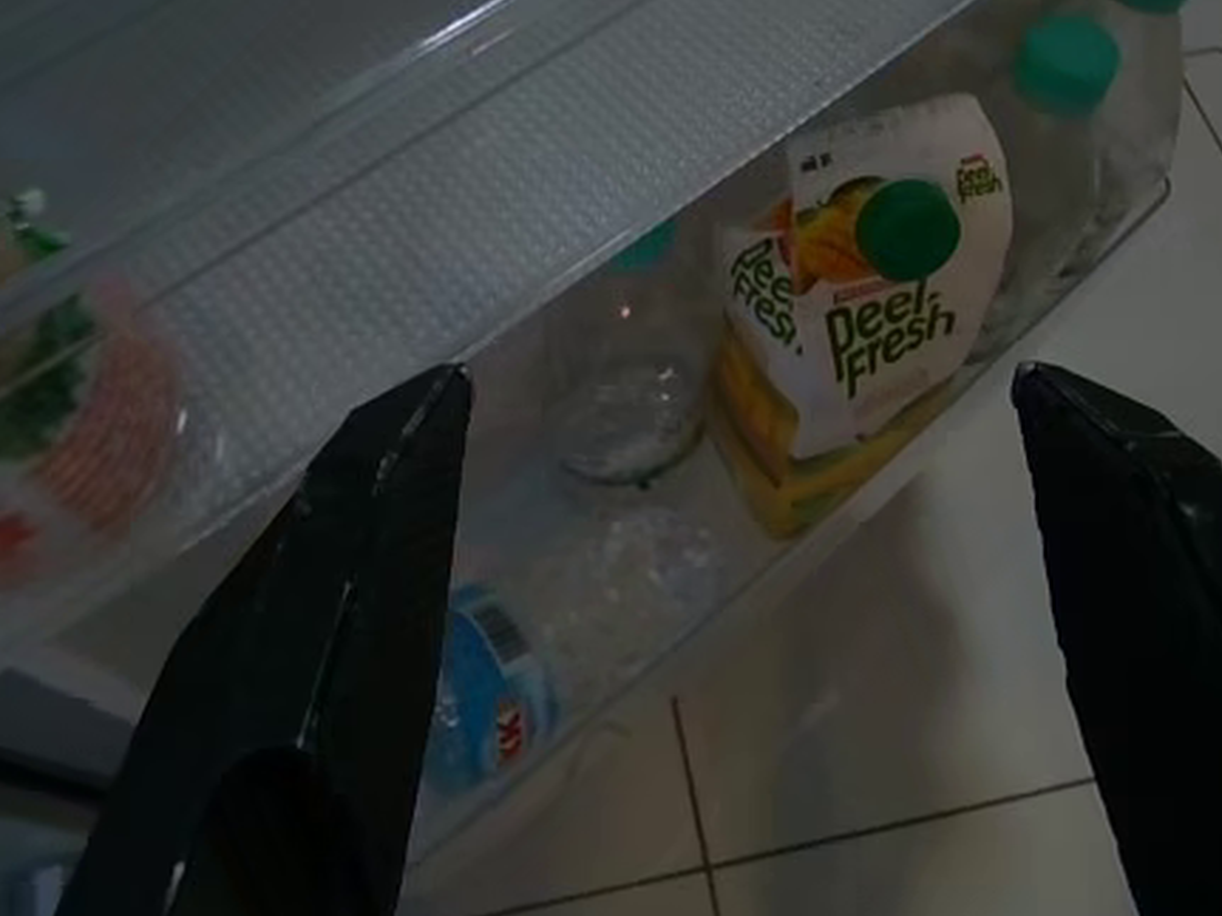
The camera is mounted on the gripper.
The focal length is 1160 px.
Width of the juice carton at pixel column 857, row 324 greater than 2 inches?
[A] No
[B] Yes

[B] Yes

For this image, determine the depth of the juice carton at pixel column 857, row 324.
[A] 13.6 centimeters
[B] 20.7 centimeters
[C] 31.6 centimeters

[C] 31.6 centimeters

